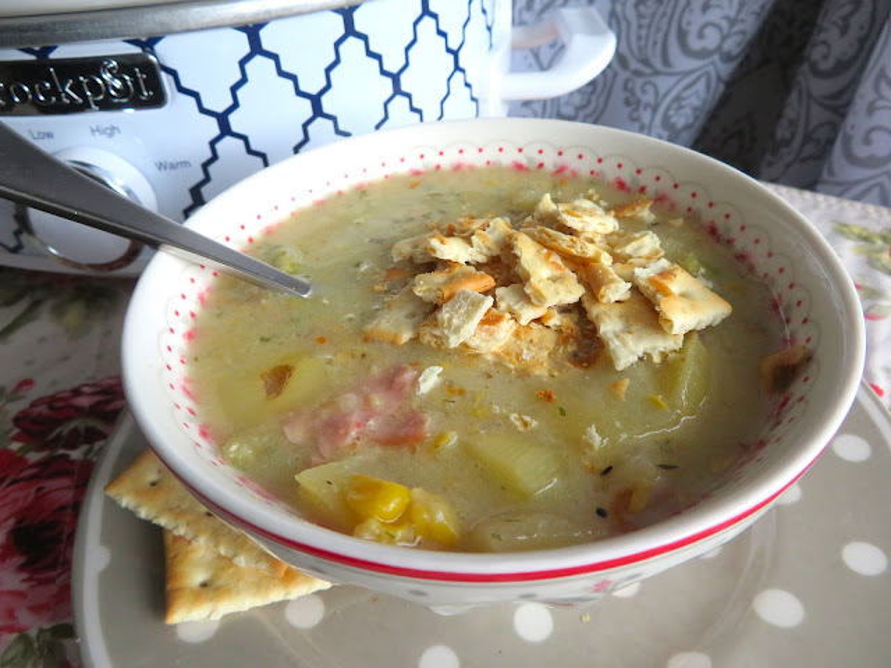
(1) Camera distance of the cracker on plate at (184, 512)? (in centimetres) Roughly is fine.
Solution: The camera is 22 cm from the cracker on plate at (184, 512).
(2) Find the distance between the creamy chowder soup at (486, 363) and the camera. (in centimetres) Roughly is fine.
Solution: Somewhere near 22 cm.
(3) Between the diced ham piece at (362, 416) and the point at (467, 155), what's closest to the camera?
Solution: Closer: the diced ham piece at (362, 416)
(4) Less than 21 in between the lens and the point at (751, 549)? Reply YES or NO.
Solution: YES
